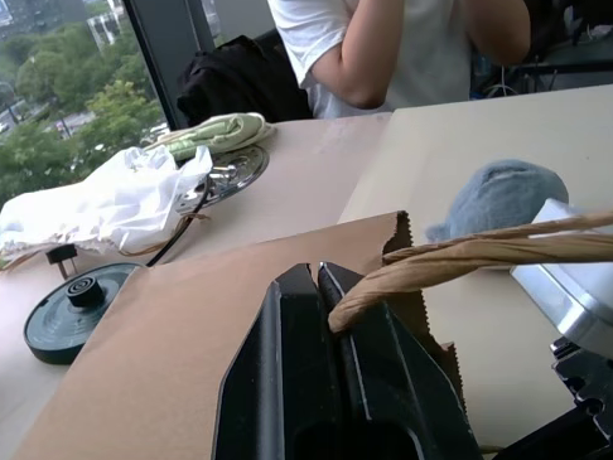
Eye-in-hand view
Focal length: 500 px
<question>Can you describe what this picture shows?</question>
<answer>A black gripper holds the twisted brown paper handle of a brown paper bag or sheet on a table, with assorted items around it, a person in a white shirt behind and a window with trees to the left.</answer>
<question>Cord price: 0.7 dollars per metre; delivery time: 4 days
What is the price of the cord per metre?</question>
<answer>The cord costs 0.7 dollars per metre.</answer>
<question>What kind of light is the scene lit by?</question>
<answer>Mostly soft daylight from the window</answer>
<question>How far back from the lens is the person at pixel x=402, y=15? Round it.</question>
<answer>0.78 m</answer>
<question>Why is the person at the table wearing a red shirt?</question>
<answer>The person's shirt is white, not red.</answer>
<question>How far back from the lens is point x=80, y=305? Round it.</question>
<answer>0.41 m</answer>
